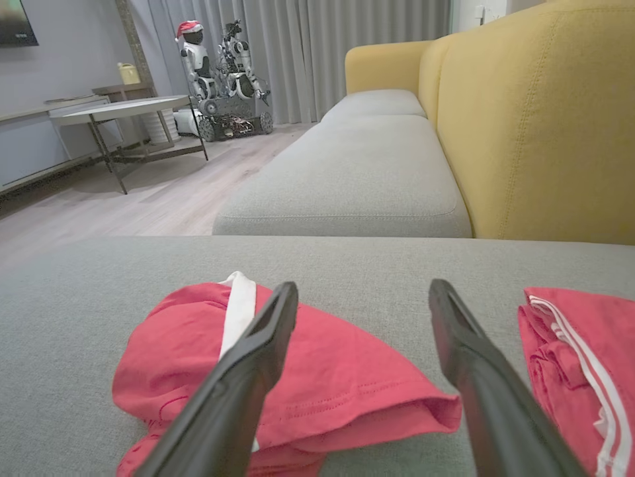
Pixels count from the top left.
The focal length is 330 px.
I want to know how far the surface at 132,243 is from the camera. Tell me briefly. It's about 57.9 centimeters away.
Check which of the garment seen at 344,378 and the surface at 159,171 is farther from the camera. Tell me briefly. It would be the surface at 159,171.
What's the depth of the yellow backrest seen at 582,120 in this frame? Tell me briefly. About 43.7 centimeters.
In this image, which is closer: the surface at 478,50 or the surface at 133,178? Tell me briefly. The closer one is the surface at 478,50.
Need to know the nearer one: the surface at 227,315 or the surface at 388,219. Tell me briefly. The closer one is the surface at 227,315.
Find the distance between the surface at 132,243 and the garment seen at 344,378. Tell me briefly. About 50.4 centimeters apart.
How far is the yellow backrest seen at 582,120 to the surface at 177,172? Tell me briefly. Approximately 244.4 centimeters.
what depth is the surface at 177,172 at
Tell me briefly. Roughly 245.1 centimeters.
